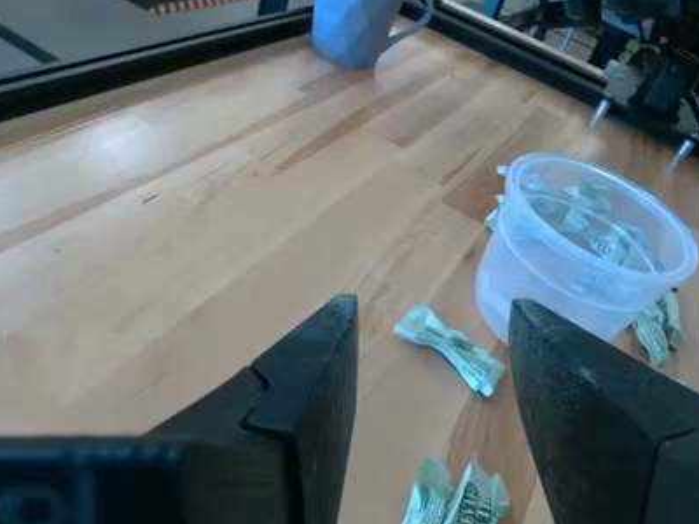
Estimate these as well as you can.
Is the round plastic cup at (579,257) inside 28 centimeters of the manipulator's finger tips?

Yep

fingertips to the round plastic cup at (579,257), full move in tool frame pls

8.4 centimeters to the right; 5.4 centimeters down; 16.6 centimeters forward

